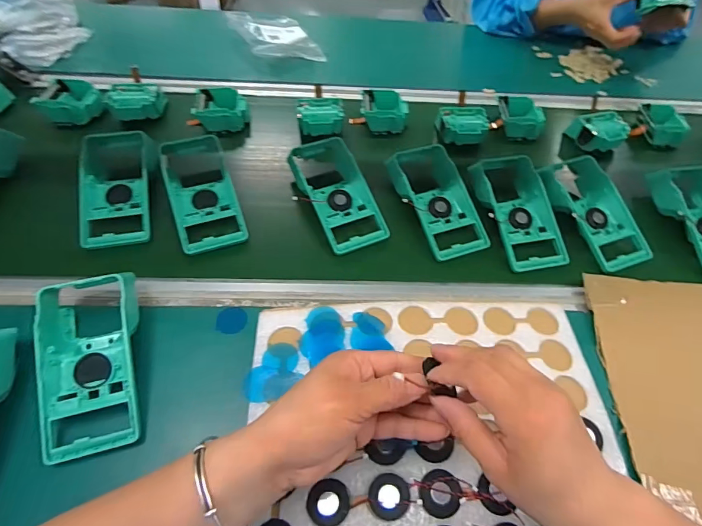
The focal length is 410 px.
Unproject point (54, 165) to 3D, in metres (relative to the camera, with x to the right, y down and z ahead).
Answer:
(-0.454, -0.149, 0.663)

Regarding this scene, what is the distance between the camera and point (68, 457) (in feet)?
1.287

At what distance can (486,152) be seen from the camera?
72.2 cm

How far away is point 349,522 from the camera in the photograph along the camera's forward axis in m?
0.311

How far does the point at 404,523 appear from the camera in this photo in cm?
30.9

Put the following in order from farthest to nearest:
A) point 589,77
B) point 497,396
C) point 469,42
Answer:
point 469,42 → point 589,77 → point 497,396

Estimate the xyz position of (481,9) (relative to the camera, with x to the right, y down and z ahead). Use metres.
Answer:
(0.307, -0.595, 0.977)

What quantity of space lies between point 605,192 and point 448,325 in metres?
0.367

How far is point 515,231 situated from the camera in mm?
552

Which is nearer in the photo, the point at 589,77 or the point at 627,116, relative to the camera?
the point at 627,116

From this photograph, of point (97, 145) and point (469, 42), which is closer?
point (97, 145)

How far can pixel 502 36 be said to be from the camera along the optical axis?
956 mm

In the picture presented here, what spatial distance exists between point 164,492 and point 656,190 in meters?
0.718

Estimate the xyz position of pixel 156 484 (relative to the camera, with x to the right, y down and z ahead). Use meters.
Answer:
(-0.122, 0.140, 0.260)

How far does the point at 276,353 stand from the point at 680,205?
597 millimetres

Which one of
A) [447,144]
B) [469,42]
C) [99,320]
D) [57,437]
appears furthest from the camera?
[469,42]

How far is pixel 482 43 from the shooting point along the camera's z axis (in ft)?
3.154

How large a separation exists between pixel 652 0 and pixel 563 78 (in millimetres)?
182

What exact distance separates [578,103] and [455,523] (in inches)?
27.20

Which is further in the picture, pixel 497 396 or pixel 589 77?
pixel 589 77

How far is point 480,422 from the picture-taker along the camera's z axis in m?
0.248

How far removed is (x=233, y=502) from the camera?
0.242m

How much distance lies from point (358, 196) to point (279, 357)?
0.922 feet
